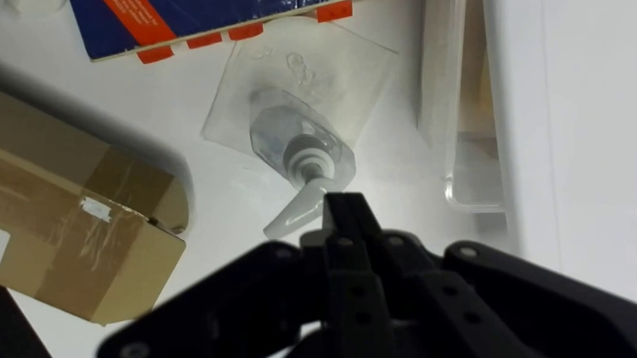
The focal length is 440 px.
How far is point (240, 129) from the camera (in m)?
0.378
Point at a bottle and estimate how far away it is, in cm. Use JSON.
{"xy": [297, 143], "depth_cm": 25.8}
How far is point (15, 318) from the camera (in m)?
1.355
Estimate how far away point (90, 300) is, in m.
0.368
